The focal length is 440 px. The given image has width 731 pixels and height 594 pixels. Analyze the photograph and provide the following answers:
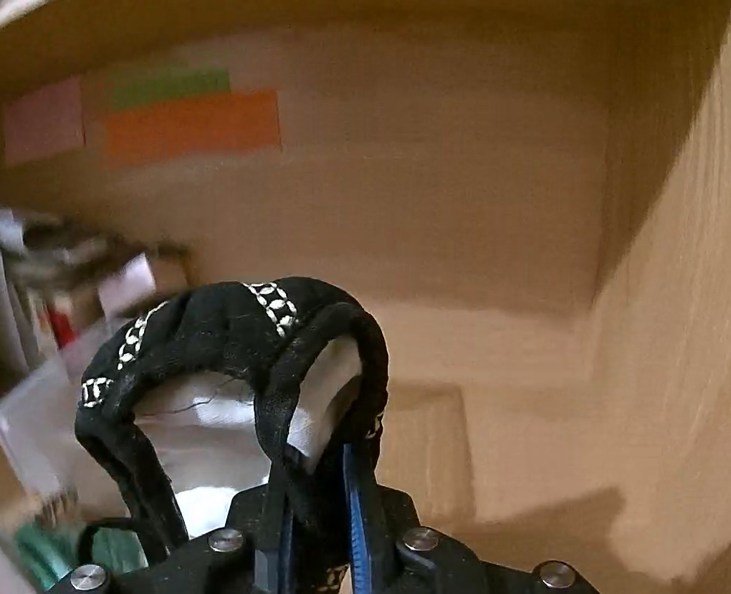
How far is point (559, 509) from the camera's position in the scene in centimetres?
25.9

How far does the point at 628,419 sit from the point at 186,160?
1.560 ft

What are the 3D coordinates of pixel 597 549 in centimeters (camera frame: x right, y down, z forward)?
(15.6, 15.6, 22.3)

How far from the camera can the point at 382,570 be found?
6.7 cm

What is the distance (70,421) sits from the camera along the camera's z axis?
0.29 metres

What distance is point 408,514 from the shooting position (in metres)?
0.09

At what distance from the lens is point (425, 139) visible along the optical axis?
38.7cm

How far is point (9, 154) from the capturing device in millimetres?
417

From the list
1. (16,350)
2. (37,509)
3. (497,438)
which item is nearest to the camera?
(37,509)

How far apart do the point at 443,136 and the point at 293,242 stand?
18.0 cm

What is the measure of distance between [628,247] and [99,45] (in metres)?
0.50

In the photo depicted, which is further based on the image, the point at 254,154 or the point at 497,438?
the point at 254,154

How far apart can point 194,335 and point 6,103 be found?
22.65 inches

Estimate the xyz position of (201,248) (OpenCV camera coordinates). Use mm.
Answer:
(-173, -55, 448)

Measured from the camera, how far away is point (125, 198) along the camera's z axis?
0.43 meters

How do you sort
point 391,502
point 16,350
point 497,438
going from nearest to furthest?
1. point 391,502
2. point 497,438
3. point 16,350

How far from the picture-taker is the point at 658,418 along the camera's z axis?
257 mm

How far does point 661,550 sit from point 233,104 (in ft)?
1.67

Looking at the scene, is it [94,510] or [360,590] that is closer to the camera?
[360,590]

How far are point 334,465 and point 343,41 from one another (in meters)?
0.38

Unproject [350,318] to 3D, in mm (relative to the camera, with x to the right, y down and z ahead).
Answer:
(-4, 5, 109)

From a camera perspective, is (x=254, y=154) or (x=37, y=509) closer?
(x=37, y=509)

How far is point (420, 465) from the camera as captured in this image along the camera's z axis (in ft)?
1.01
